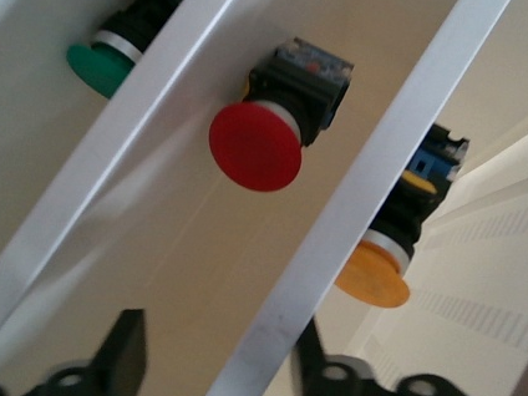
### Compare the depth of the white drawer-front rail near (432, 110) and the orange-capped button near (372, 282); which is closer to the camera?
The white drawer-front rail is nearer.

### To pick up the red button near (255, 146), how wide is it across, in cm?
That'd be about 3.9cm.

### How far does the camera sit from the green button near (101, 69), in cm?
About 20.4cm.

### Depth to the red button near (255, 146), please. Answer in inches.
I'd estimate 7.2in.

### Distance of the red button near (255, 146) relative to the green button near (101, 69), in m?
Straight line: 0.076m.

